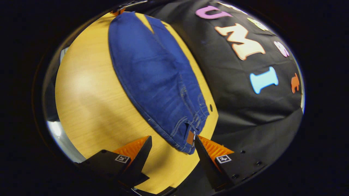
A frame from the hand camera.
| the jeans near [163, 90] ↔ point [158, 46] distance | 8.3 in |
| which nearer point [165, 138] vs the jeans near [163, 90] | point [165, 138] |
| point [128, 97] depth value | 6.3 in |
| point [172, 37] range from camera | 15.9 in |
| depth at point [128, 118] | 5.8 in |
| true distance point [178, 45] to point [128, 118] | 20.3 in |
| nearer to lens (point [158, 46] / point [125, 57]) | point [125, 57] |
| direct distance point [172, 37]–point [125, 57] | 16.3 in |
